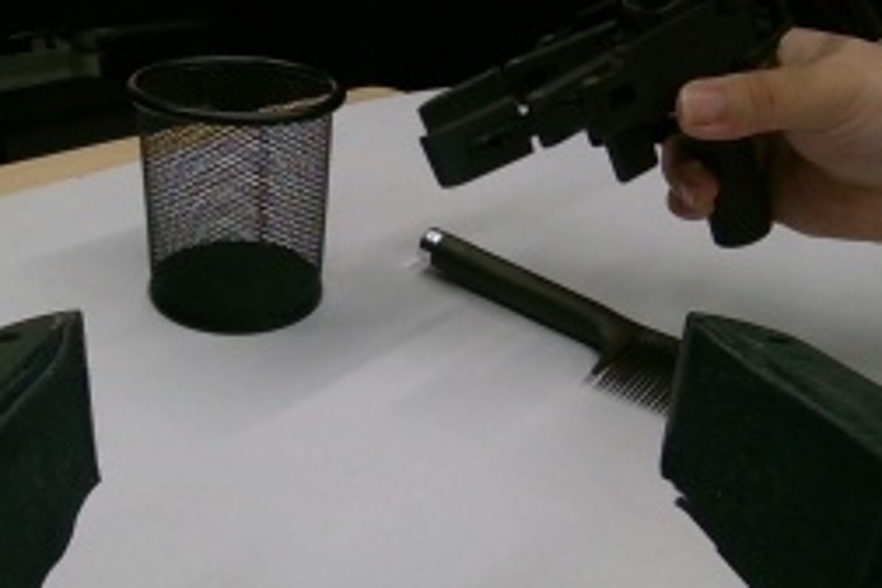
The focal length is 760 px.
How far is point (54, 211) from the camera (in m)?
0.433
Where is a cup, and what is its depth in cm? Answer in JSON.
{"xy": [236, 183], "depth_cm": 29.9}
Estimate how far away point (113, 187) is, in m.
0.470
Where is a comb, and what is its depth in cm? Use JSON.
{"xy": [544, 306], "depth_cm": 35.5}
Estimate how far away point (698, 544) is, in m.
0.251
